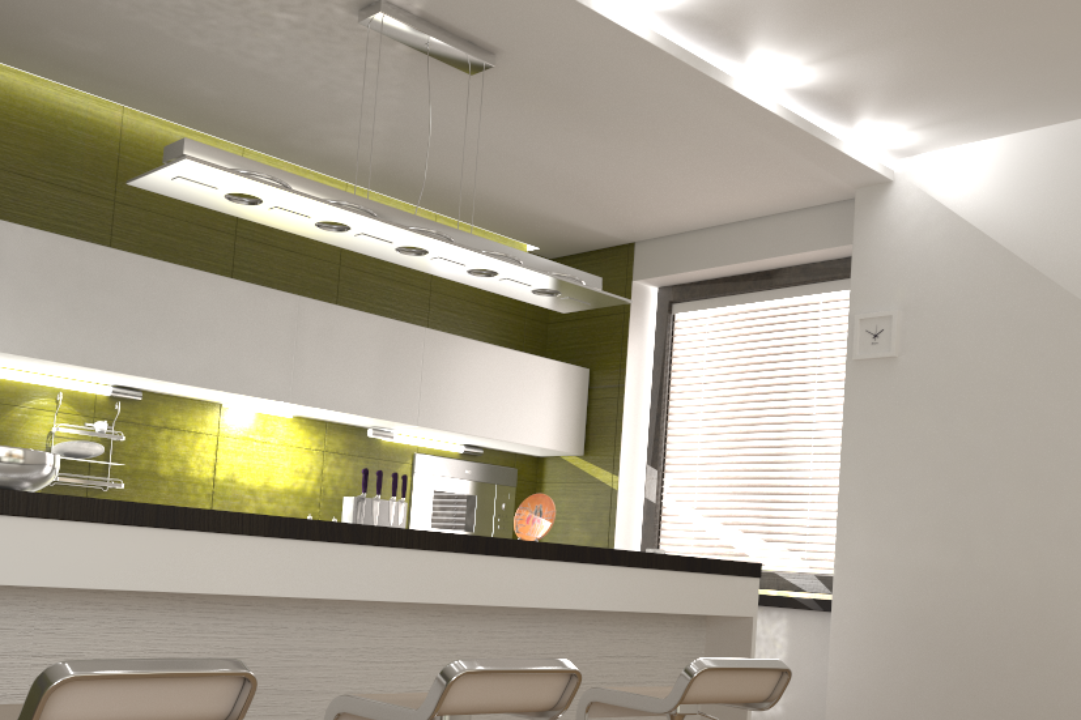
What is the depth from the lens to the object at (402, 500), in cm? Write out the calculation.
Edges: (403, 474), (402, 527)
Physical span across the view: about 23.8 cm
Apparent span = sqrt((403 - 402)^2 + (527 - 474)^2) = 53 px
Focal length: about 1160 px
Depth = focal length * physical span / apparent span = 1160 * 23.8 / 53 = 520.9 cm
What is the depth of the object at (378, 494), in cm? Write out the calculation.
Edges: (379, 469), (376, 524)
Physical span across the view: about 24.4 cm
Apparent span = sqrt((379 - 376)^2 + (524 - 469)^2) = 55 px
Depth = focal length * physical span / apparent span = 1160 * 24.4 / 55 = 514.6 cm
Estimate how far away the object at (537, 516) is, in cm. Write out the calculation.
Edges: (535, 493), (535, 540)
Physical span across the view: about 16.9 cm
Apparent span = 540 - 493 = 47 px
Depth = focal length * physical span / apparent span = 1160 * 16.9 / 47 = 417.1 cm
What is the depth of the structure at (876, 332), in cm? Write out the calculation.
Edges: (876, 312), (876, 358)
Physical span across the view: about 17.7 cm
Apparent span = 358 - 312 = 46 px
Depth = focal length * physical span / apparent span = 1160 * 17.7 / 46 = 446.3 cm
